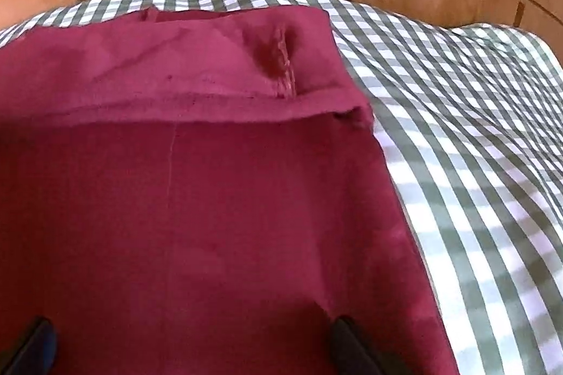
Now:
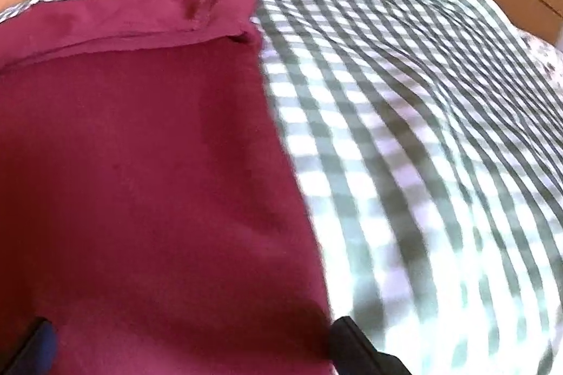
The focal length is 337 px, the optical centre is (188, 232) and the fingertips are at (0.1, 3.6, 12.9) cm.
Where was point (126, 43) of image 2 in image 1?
[173, 110]
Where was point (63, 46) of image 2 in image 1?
[74, 107]
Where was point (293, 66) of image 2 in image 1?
[419, 165]
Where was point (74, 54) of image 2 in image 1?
[93, 122]
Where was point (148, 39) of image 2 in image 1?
[208, 106]
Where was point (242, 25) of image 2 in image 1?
[351, 95]
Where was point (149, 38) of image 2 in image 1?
[210, 105]
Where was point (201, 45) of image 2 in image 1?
[295, 122]
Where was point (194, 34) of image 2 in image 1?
[283, 104]
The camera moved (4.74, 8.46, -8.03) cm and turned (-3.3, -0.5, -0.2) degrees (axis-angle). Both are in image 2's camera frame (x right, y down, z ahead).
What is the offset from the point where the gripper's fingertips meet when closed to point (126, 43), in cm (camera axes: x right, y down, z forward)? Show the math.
Match in image 1: (173, 110)
Lens distortion: too large to triangulate
Estimated depth ≈ 24.7 cm
Right of the camera ≈ -5.2 cm
Down from the camera ≈ -15.9 cm
Offset = (right, down, depth) - fingertips = (-5.2, -15.9, 24.7) - (0.1, 3.6, 12.9) = (-5.3, -19.5, 11.8) cm
If I closed now, would that point be between the fingertips? no
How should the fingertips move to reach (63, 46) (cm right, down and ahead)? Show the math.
Match in image 1: (74, 107)
Lens distortion: too large to triangulate
Estimated depth ≈ 25.5 cm
Right of the camera ≈ -11.3 cm
Down from the camera ≈ -16.8 cm
Offset = (right, down, depth) - fingertips = (-11.3, -16.8, 25.5) - (0.1, 3.6, 12.9) = (-11.4, -20.4, 12.6) cm
If I closed now, would that point be between the fingertips? no
